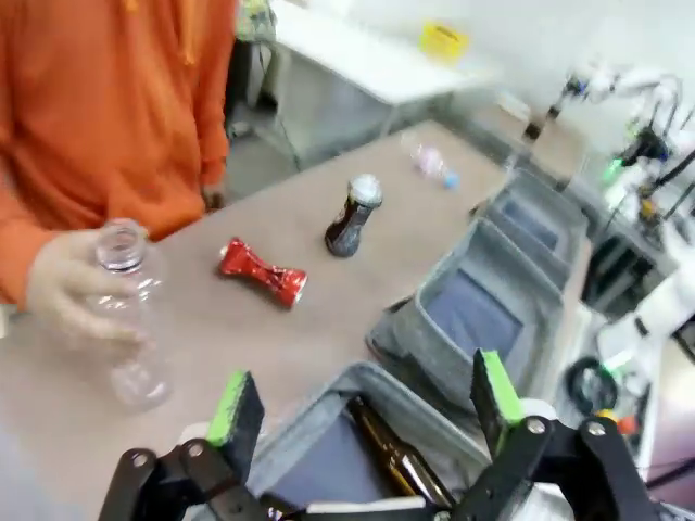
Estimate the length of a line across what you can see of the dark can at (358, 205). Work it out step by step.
Actual size ≈ 14.0 cm
Edges: (335, 256), (373, 175)
Size in the image = √((373 − 335)² + (256 − 175)²) = 89 px
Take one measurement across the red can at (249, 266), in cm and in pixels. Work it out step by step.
Actual size ≈ 12.3 cm
Edges: (220, 252), (302, 293)
Size in the image = √((302 − 220)² + (293 − 252)²) = 92 px
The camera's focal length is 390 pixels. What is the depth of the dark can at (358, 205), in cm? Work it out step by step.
Distance = focal length × actual size ÷ size in the image = 390 × 14.0 ÷ 89 = 61.3 cm
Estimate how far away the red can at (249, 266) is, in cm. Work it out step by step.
Distance = focal length × actual size ÷ size in the image = 390 × 12.3 ÷ 92 = 52.1 cm
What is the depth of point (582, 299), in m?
1.98
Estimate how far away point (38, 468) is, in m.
0.28
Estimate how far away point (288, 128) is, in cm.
228.9
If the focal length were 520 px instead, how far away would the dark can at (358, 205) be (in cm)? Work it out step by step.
Distance = focal length × actual size ÷ size in the image = 520 × 14.0 ÷ 89 = 81.8 cm
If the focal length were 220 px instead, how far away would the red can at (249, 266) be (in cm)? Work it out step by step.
Distance = focal length × actual size ÷ size in the image = 220 × 12.3 ÷ 92 = 29.4 cm
